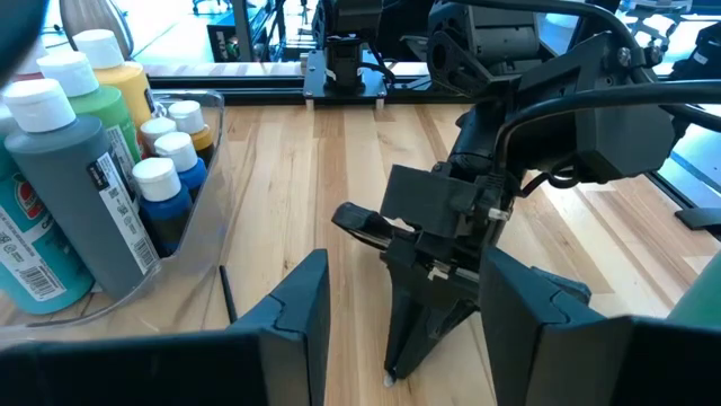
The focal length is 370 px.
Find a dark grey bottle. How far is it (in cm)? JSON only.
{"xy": [61, 152], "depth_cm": 20.7}
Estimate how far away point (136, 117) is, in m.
0.285
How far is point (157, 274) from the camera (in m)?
0.204
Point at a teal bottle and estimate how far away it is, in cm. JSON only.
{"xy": [46, 280], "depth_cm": 25.7}
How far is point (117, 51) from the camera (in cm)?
27.7
